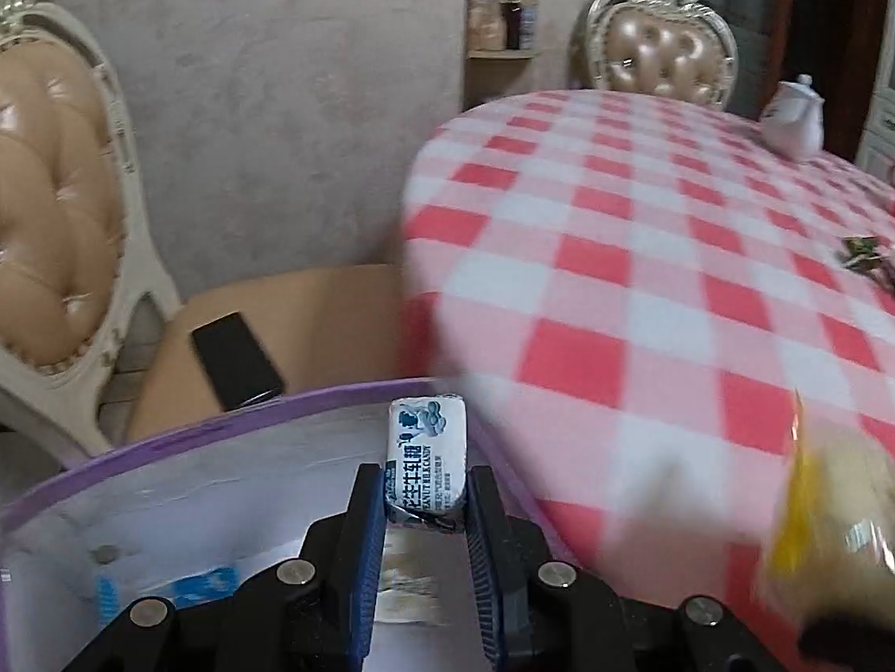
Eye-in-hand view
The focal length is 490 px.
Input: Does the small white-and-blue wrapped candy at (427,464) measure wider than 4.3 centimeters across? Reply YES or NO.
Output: NO
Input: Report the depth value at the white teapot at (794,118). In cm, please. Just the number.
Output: 58
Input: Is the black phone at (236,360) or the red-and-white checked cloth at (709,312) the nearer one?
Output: red-and-white checked cloth
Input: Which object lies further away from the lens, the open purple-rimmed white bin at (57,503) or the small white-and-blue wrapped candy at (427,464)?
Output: open purple-rimmed white bin
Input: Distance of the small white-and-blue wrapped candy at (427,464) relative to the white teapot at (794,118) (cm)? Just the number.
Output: 89
